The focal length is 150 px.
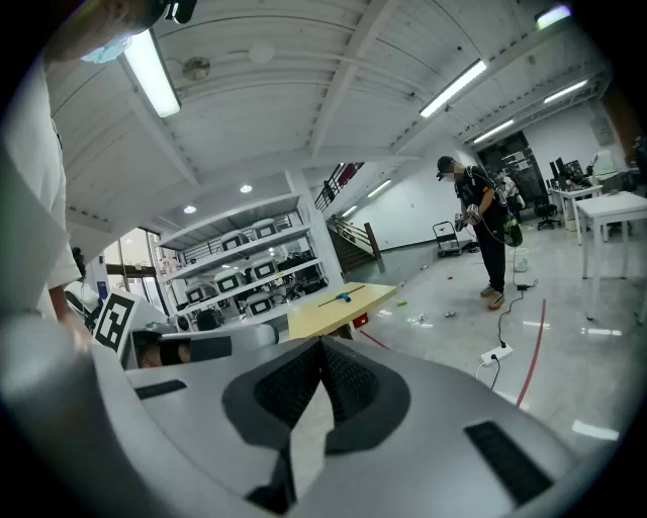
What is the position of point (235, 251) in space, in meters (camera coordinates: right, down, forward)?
(-0.914, -0.111, 1.500)

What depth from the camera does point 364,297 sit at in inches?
32.67

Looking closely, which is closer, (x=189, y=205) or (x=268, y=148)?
(x=268, y=148)

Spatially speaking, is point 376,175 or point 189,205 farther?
point 376,175

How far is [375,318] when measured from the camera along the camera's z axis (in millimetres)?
1951

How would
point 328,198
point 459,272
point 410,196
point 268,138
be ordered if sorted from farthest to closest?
point 328,198, point 410,196, point 459,272, point 268,138

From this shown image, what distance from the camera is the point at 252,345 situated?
0.371ft

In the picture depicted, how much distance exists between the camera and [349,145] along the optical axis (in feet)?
8.337

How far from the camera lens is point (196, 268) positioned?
1.441 metres

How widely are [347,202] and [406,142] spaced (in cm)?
347.9

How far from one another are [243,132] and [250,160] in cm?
54.6

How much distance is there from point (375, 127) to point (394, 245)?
13.618ft

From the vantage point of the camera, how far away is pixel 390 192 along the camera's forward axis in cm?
481.1

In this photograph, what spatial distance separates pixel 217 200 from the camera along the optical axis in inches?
143.86

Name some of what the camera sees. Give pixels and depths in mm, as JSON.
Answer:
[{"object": "squeegee", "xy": [342, 295], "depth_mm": 948}]

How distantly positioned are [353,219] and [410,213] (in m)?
2.900

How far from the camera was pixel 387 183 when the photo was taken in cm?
440.1

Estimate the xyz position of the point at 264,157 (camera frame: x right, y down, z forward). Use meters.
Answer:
(-0.916, -1.698, 2.112)
